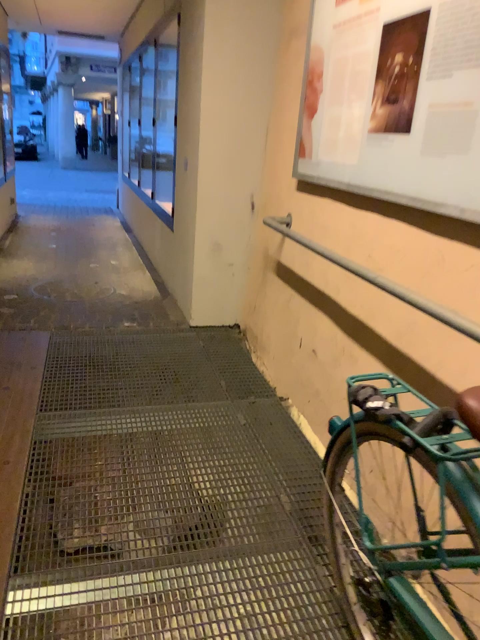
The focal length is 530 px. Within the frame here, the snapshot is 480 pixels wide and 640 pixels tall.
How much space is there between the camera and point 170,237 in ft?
13.9

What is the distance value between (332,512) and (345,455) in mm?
222

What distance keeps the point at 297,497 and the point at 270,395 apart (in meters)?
0.89

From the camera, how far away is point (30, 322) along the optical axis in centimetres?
362

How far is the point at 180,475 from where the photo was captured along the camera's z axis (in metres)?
2.11

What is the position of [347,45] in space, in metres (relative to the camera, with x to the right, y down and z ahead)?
(0.46, -1.15, 2.26)

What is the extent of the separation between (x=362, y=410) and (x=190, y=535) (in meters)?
0.90

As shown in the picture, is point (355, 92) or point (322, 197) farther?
point (322, 197)

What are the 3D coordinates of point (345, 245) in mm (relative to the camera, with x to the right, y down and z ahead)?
(473, -303, 2359)

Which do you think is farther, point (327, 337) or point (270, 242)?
point (270, 242)

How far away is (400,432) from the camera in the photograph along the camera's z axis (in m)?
1.13

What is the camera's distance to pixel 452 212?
1.62m

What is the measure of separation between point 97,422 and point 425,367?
1.47 m

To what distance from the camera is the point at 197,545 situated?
1.77m

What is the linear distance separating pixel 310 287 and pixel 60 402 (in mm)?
1363

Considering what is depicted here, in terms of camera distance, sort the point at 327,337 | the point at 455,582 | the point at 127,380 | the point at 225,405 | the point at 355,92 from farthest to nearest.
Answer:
the point at 127,380, the point at 225,405, the point at 327,337, the point at 355,92, the point at 455,582

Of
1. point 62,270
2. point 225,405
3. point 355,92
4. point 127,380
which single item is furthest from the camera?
point 62,270

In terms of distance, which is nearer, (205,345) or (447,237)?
(447,237)

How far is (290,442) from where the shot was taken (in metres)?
2.39

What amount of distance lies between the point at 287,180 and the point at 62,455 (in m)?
1.90

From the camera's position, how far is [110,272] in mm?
4746

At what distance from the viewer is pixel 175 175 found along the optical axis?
13.6ft

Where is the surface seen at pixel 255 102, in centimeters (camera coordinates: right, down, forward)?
(10, -135, 340)
